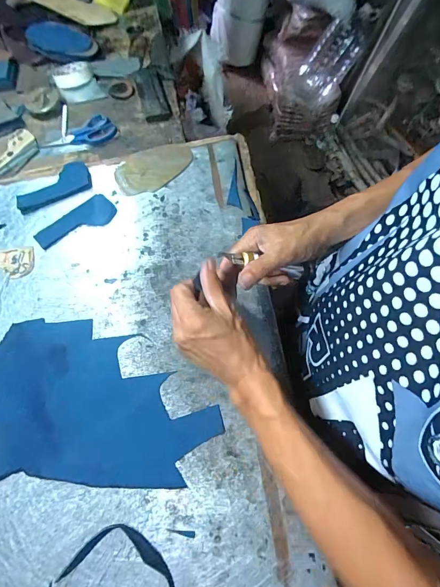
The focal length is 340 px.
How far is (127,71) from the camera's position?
0.80m

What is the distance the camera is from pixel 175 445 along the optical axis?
1.482 feet

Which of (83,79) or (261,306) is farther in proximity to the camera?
(83,79)

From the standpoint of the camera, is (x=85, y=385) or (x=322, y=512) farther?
(x=85, y=385)

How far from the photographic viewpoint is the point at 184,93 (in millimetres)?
1116

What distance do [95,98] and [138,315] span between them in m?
0.55

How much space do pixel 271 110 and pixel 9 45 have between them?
1.50m

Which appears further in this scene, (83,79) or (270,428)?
(83,79)

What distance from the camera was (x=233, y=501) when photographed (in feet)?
1.39

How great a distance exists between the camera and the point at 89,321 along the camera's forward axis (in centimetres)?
52.0

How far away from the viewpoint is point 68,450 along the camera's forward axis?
451mm

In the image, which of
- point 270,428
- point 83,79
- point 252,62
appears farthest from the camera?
point 252,62

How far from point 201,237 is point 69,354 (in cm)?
27.1

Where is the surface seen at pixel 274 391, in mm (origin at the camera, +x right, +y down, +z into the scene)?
(51, 93, 320)

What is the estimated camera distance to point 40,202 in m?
0.60

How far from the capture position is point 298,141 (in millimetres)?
1704

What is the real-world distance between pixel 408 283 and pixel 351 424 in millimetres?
176

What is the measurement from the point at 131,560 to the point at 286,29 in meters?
2.11

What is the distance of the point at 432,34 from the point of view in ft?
4.43

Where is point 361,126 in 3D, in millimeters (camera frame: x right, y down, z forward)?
(709, -833, 1651)

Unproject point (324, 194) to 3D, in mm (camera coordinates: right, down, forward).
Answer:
(548, -518, 1739)

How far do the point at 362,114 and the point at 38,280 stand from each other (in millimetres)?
1694

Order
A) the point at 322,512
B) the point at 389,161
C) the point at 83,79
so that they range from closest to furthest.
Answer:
the point at 322,512
the point at 83,79
the point at 389,161
